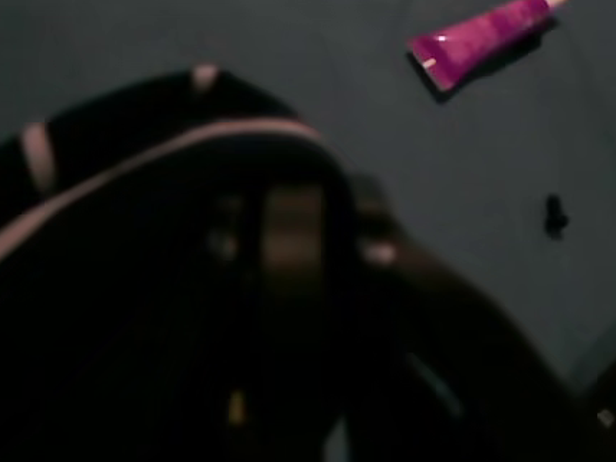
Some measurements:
Let me know the depth of the surface at 485,182. (Unit: centimeters) Use a full sentence.
The camera is separated from the surface at 485,182 by 30.7 centimeters.
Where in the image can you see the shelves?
I'd need a view that shows the shelves, and this one doesn't.
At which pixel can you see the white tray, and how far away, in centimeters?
I don't see the white tray anywhere in the frame.
Give the depth of the purple tube at pixel 485,32 relative to the camera. (Unit: centimeters) Use a full sentence.
The camera sees the purple tube at pixel 485,32 at a depth of 32.3 centimeters.
Compute the norm of the vector from the surface at 543,239 to the surface at 605,104. (Unit: centimeters) Use a full sentence.
A string stretched from the surface at 543,239 to the surface at 605,104 would measure 8.3 centimeters.
